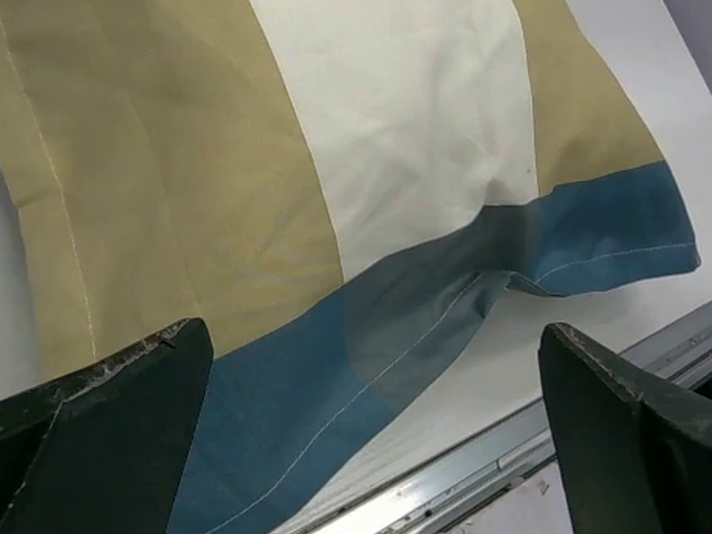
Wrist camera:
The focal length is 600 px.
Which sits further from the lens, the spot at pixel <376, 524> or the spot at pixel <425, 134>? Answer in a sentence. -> That would be the spot at pixel <376, 524>.
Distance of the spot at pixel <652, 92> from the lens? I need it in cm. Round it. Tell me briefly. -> 61 cm from the camera.
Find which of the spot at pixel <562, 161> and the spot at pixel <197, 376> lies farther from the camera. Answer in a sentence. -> That's the spot at pixel <562, 161>.
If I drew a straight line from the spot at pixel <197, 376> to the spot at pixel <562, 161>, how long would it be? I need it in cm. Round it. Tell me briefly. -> Looks like 25 cm.
